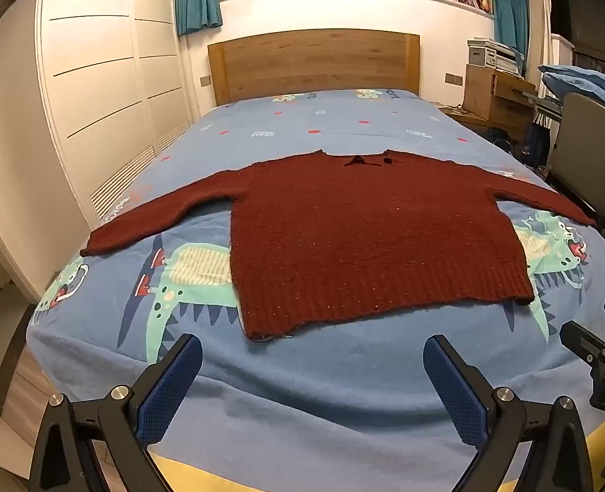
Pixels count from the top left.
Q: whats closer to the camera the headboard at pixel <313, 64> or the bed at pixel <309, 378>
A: The bed is in front.
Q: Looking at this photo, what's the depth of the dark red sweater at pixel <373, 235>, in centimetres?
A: That's 38.3 cm.
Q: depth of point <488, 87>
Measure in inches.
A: Maybe 52.7 in.
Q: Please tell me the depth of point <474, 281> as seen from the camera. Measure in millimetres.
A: Roughly 302 mm from the viewpoint.
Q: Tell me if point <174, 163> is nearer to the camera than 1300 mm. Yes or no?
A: yes
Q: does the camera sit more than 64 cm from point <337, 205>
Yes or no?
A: no
